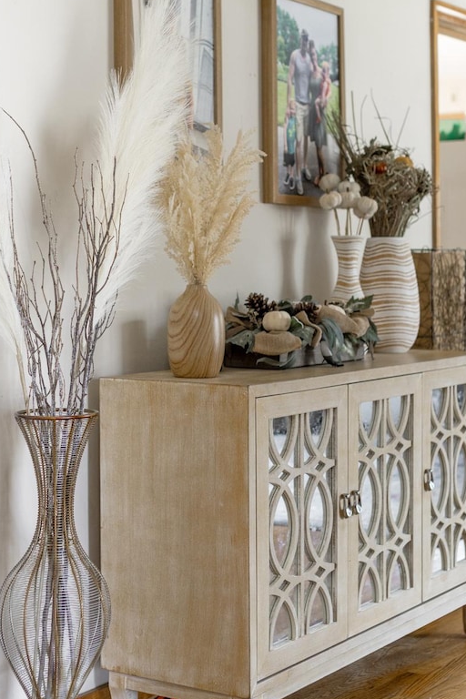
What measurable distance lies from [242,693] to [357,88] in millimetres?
2118

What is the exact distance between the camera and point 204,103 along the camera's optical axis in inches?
113

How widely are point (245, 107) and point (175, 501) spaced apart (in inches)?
50.2

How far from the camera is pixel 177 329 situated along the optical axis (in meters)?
2.49

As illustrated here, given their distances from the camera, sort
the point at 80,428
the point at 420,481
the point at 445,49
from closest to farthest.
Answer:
1. the point at 80,428
2. the point at 420,481
3. the point at 445,49

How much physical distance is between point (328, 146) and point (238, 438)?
4.69 ft

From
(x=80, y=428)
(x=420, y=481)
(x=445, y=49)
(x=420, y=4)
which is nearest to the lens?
(x=80, y=428)

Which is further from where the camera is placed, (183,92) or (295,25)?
(295,25)

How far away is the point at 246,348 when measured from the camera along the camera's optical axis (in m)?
2.67

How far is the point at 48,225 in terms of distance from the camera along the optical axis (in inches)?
97.6

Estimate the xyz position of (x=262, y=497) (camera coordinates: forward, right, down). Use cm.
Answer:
(231, 7, 33)

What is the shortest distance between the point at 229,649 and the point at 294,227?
1440 mm

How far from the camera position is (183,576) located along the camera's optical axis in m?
2.38

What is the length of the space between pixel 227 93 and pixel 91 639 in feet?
5.16

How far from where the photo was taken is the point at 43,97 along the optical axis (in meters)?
2.45

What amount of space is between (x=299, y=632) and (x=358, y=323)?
0.88m

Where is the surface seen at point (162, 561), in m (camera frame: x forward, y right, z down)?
(2.42, -0.16, 0.49)

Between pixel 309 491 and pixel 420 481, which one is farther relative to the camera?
pixel 420 481

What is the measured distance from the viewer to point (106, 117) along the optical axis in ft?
7.68

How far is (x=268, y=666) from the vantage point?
2333mm

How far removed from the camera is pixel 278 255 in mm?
3220

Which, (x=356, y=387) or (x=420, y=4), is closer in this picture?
(x=356, y=387)

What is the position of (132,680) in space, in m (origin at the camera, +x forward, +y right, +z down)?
(2.48, -0.24, 0.78)
